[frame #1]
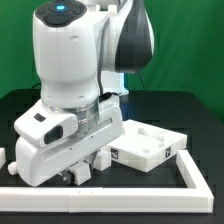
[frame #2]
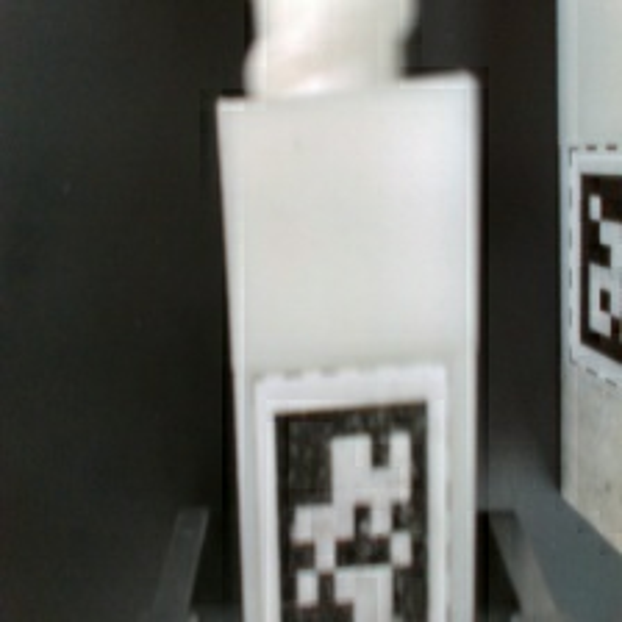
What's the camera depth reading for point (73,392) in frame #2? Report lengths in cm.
7.8 cm
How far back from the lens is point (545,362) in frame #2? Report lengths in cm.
9.6 cm
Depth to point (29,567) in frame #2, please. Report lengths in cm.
7.9 cm
